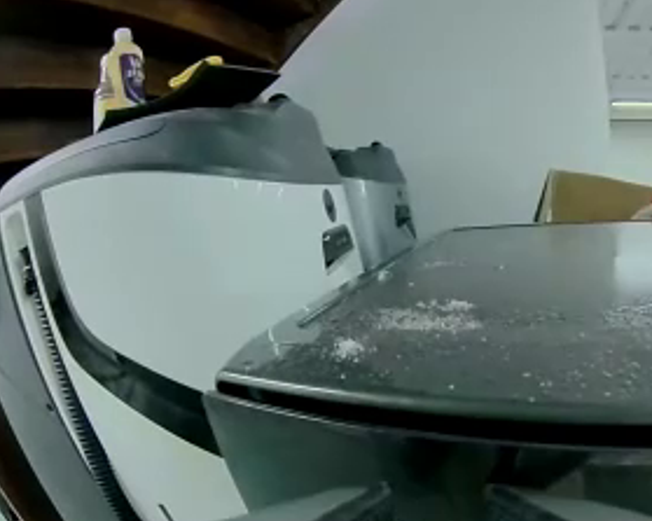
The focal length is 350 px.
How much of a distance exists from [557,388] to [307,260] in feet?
1.314

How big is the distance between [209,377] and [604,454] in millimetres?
402

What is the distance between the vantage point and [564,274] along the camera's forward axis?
0.629ft

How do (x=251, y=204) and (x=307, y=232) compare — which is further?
(x=307, y=232)

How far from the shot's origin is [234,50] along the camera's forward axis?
147.8cm

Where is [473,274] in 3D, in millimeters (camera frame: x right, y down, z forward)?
(101, 8, 231)

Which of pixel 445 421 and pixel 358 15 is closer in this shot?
pixel 445 421

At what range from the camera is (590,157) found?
116.8 cm

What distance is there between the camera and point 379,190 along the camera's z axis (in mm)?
1123

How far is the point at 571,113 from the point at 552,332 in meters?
1.509

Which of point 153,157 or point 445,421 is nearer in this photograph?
point 445,421

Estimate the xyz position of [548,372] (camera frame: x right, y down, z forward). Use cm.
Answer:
(7.6, 3.8, 10.2)

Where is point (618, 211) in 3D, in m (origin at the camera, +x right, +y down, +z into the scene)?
(0.824, -0.178, 0.801)

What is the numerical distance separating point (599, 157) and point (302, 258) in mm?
1373

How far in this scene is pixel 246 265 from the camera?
1.349 feet

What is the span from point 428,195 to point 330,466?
143.5 cm

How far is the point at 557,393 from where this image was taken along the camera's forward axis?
0.092 metres

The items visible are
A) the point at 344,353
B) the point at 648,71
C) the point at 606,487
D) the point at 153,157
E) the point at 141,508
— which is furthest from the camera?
the point at 648,71

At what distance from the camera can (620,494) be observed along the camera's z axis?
6.9cm

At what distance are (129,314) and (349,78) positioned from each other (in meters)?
1.454

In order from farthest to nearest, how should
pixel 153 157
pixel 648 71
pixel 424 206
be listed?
pixel 648 71
pixel 424 206
pixel 153 157

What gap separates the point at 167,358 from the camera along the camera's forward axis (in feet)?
1.316

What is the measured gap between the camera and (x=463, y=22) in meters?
1.293
